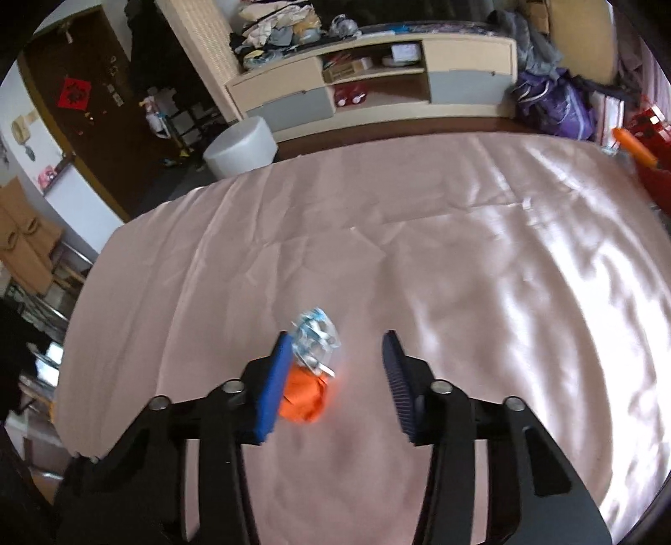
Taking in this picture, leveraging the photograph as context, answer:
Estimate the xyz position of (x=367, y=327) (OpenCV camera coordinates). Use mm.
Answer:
(23, 37, 181)

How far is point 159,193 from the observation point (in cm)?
159.2

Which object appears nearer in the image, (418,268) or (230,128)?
(418,268)

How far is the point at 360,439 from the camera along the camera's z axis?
0.458 ft

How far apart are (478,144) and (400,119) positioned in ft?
3.596

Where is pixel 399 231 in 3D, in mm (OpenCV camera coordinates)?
(57, -39, 221)

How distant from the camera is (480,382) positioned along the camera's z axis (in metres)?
0.137

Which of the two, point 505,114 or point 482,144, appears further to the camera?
point 505,114

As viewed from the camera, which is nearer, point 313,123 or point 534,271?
point 534,271

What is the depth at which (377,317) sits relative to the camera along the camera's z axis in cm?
18.3

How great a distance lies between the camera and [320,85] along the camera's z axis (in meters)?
1.024

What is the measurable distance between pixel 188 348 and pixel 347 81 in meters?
1.429

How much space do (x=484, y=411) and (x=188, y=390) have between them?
0.225 m

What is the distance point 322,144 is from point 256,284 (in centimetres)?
116.3

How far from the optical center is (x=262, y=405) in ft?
0.236

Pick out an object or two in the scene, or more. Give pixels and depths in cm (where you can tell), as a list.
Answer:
- wrapper (313, 338): 15.6 cm
- red basket (650, 168)
- white round stool (240, 146): 92.3 cm
- whole table (503, 293): 16.3 cm
- low cabinet (378, 79)
- orange paper (305, 399): 14.1 cm

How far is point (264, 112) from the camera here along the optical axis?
1.151m

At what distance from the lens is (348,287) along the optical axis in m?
0.205
